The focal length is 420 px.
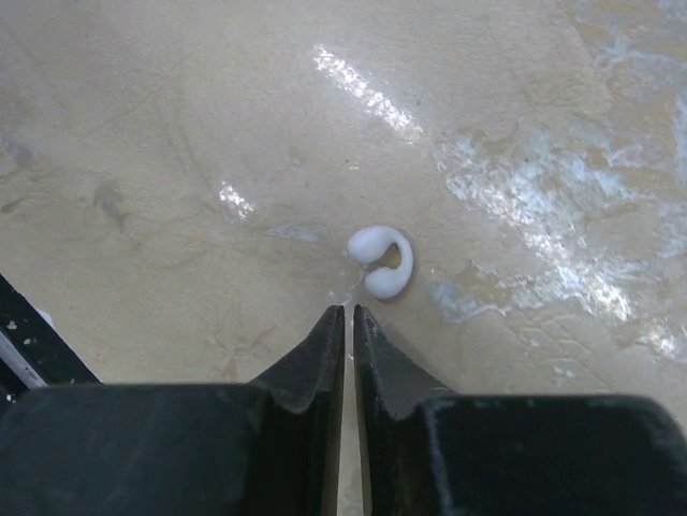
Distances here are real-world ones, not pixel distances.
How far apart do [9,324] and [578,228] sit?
0.888 ft

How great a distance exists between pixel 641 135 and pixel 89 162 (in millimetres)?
232

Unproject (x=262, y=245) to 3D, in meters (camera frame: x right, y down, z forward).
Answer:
(-0.038, -0.008, 0.180)

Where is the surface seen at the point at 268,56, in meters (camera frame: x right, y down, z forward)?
(-0.035, -0.088, 0.177)

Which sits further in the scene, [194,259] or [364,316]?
[194,259]

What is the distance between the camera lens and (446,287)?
164mm

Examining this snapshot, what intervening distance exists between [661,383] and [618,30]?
126 millimetres

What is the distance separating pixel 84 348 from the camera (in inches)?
7.99

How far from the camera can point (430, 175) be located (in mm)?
164

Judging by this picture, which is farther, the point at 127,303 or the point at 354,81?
the point at 127,303

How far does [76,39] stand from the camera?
0.649 feet

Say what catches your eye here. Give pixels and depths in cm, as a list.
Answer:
- table [161,141]: 18.9 cm

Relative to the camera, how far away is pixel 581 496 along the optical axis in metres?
0.029

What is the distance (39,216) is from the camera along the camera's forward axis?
0.206 m

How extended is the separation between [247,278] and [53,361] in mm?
117

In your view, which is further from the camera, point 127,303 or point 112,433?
point 127,303

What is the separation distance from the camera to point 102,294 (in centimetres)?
19.9

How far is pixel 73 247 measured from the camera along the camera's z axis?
20.2cm
